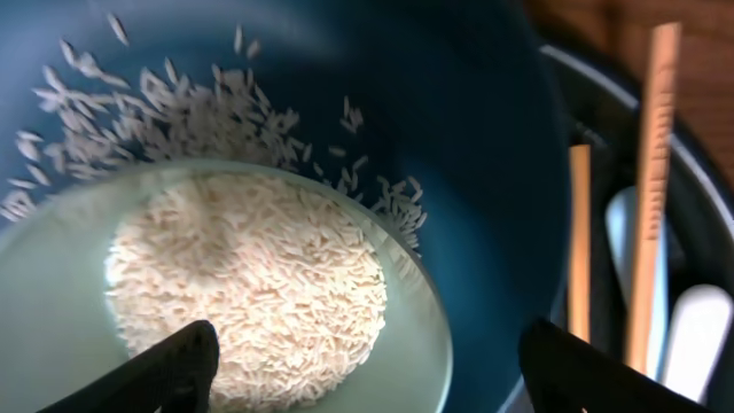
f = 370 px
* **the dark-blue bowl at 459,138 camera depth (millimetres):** 115
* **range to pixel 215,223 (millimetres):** 130
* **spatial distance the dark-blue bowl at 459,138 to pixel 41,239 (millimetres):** 137
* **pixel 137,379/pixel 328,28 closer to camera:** pixel 137,379
